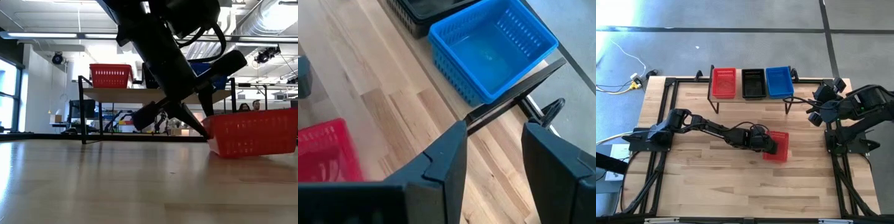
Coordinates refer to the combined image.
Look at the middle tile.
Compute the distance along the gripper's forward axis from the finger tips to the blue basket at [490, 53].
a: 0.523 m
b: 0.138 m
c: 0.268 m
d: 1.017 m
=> c
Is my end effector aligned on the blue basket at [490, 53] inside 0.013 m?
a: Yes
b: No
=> b
